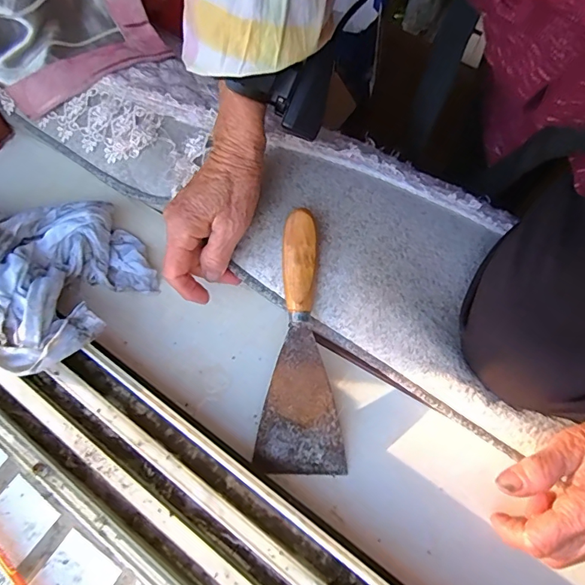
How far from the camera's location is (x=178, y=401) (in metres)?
0.373

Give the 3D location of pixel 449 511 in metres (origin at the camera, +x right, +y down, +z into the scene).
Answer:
(0.114, 0.160, 0.345)

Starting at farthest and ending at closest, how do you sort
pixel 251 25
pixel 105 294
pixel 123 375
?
pixel 105 294
pixel 123 375
pixel 251 25

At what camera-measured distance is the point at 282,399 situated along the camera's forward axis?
1.165 feet

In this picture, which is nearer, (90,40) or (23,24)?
(23,24)

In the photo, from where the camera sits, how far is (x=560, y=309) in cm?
30.2

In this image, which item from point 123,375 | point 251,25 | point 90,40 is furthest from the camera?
point 90,40

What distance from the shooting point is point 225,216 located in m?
0.337

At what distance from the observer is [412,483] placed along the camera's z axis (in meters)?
0.354

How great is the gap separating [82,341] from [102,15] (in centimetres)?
35.4

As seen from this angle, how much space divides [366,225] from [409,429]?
0.551 ft

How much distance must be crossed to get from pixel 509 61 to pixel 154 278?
1.025 feet

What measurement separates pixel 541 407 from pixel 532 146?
7.99 inches

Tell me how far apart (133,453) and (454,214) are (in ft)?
1.113

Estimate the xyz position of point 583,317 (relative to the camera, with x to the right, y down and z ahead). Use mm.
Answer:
(181, 16, 295)

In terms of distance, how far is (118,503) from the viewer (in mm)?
322

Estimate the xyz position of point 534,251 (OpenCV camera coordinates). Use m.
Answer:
(0.166, -0.028, 0.322)

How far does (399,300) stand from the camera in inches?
14.18

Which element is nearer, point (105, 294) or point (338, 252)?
point (338, 252)

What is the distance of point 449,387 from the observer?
0.341 metres

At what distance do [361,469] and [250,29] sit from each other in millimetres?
318

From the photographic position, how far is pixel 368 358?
36.2cm
